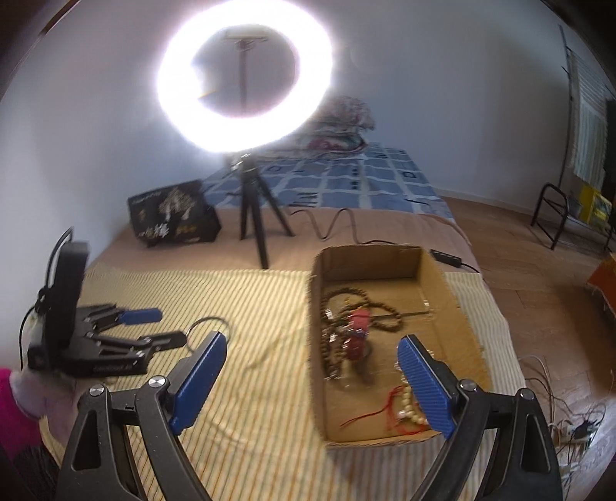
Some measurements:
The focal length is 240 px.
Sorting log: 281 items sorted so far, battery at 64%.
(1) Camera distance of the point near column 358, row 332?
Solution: 23.1 centimeters
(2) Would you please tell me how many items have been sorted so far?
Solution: So far, 281 items have been sorted.
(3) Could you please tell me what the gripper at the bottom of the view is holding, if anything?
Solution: Nothing; its jaws are empty.
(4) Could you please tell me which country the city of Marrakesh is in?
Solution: Marrakesh is in Morocco.
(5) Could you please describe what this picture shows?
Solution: A gripper with blue-padded jaws faces a bed covered with a striped cloth, where an open cardboard box of beaded jewelry sits near a lit ring light on a tripod and another gripper is at the left.
